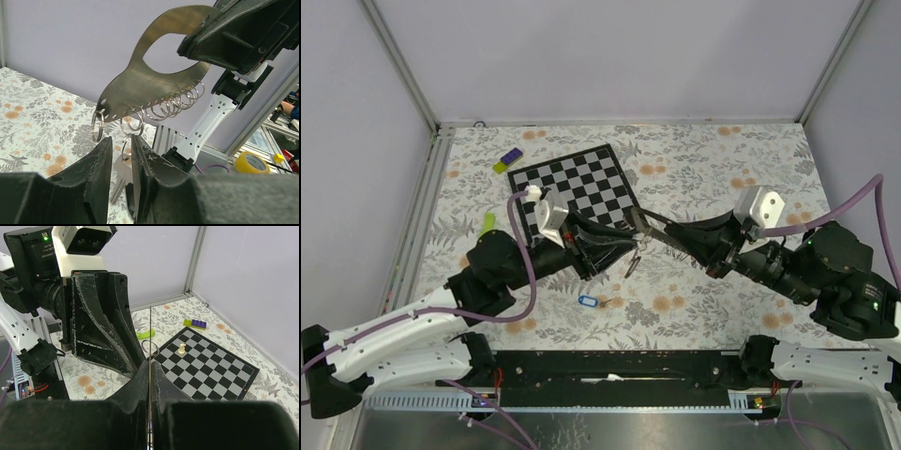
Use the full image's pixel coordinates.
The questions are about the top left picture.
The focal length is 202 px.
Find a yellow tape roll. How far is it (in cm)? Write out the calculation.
Location: (251, 162)
Edges: (234, 162), (266, 163)
Span in pixels = √((266 - 234)² + (163 - 162)²) = 32 px
Physical span ≈ 11.1 cm
Distance from the camera = focal length · physical span / span in pixels = 202 · 11.1 / 32 = 70.1 cm
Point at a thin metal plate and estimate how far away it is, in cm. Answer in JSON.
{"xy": [144, 80], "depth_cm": 13.5}
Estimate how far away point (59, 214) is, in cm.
4.5
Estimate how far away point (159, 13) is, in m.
0.627
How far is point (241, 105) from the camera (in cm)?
51.1
